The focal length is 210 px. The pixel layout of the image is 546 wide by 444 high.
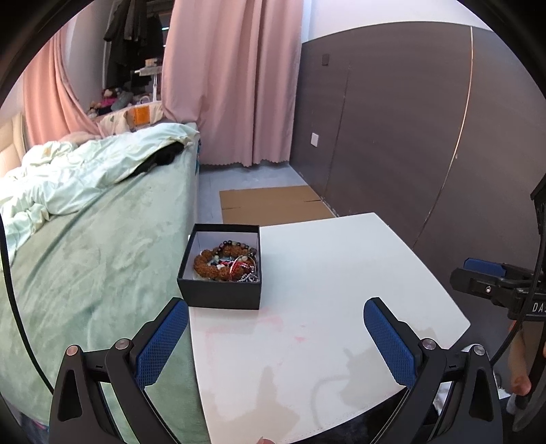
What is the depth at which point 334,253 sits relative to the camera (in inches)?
14.68

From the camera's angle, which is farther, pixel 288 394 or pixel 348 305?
pixel 348 305

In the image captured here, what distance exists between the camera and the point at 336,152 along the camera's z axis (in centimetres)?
115.2

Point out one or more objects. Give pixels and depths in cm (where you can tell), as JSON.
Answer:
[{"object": "brown bead bracelet", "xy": [212, 265]}, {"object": "black open box", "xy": [218, 294], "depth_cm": 24.6}, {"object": "green cover", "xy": [85, 260]}, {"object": "white table", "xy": [324, 307], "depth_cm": 28.3}, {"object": "dark panelled wall", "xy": [410, 137], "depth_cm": 63.8}]

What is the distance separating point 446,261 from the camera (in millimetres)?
563

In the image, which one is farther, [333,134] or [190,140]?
[333,134]

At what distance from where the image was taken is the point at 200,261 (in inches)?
11.65

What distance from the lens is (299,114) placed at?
1499 millimetres

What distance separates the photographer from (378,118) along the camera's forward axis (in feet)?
2.521

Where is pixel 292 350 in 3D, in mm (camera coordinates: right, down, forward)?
(21, 138, 231)

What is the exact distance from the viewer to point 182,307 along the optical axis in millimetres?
97

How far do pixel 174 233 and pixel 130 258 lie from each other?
4.16 inches

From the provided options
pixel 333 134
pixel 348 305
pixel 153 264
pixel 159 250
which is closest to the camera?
pixel 348 305

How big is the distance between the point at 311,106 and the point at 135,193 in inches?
52.80

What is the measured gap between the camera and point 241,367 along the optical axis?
8.18 inches

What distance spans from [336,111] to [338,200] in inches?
21.82

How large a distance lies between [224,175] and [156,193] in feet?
3.836

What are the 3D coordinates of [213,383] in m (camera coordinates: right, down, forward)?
(-0.068, 0.163, 0.187)
